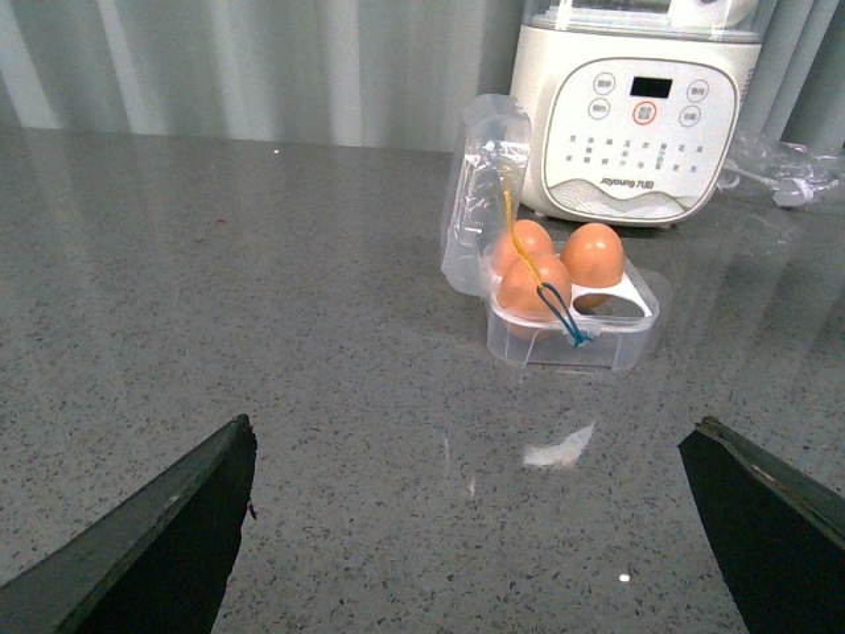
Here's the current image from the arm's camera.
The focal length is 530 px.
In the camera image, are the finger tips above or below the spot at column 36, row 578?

above

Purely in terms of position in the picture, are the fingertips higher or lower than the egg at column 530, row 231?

lower

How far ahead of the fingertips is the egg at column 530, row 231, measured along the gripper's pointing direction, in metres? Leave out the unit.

0.245

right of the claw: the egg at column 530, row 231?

yes

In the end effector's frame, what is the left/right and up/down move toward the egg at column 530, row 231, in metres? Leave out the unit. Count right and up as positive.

[0.061, -0.048]

